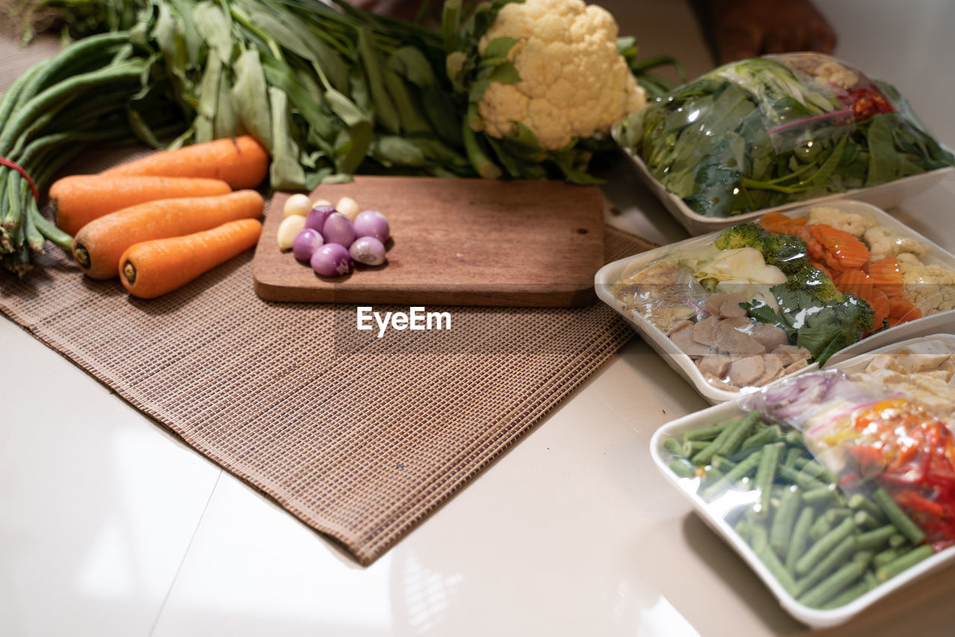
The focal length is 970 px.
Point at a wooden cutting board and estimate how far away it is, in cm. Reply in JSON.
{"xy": [456, 245], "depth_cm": 72.6}
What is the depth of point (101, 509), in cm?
58.2
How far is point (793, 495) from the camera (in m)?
0.536
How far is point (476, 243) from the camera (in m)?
0.728
